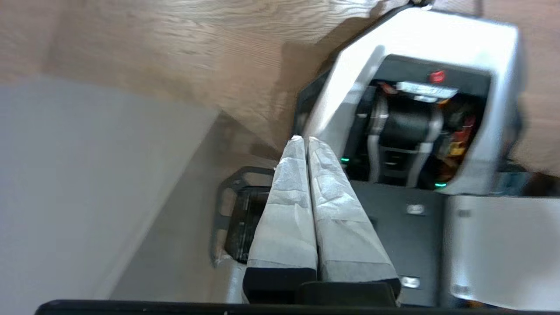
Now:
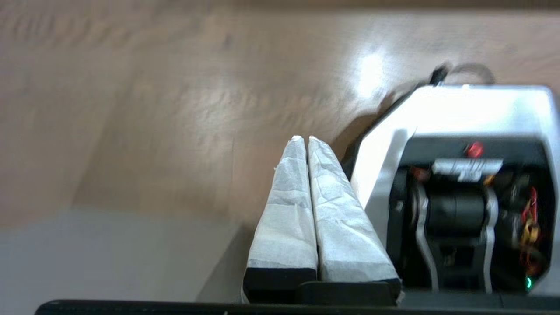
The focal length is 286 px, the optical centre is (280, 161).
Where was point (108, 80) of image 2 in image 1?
out of view
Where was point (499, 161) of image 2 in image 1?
[455, 89]
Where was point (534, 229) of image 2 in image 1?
[461, 147]
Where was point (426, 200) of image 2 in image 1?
[386, 113]
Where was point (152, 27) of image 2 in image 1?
out of view
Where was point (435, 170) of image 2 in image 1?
[400, 88]
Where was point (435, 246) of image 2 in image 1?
[382, 151]
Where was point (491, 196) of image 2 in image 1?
[436, 118]
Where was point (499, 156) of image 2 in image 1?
[455, 85]
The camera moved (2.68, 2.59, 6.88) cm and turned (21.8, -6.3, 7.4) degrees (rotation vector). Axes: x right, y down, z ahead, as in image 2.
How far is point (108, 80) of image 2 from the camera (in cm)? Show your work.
Match in image 1: out of view, so can't triangulate
Estimated depth ≈ 87.3 cm
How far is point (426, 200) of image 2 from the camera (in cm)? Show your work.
Match in image 1: (386, 113)
Lens distortion: small
Corrected for the turn = (386, 113) rotated by (-21.8, 6.3, -7.4) degrees = (423, 207)
Disparity in y = 207 - 200 = 7 px, too small to triangulate
Estimated depth ≈ 62.9 cm
